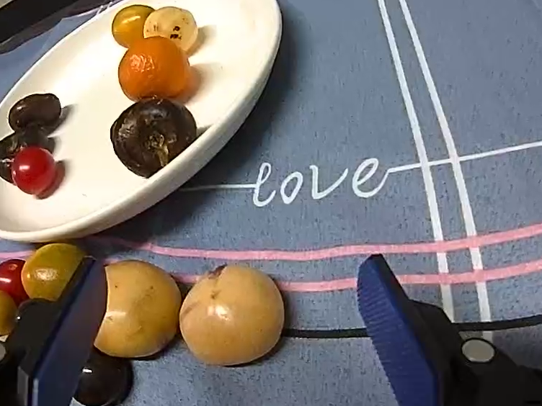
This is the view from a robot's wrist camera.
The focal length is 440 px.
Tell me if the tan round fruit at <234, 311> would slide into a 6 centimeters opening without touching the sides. Yes.
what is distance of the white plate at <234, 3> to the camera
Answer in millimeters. Around 313 millimeters.
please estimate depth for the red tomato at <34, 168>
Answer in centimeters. Around 26.8 centimeters.
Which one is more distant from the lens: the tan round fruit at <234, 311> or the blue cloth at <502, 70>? The blue cloth.
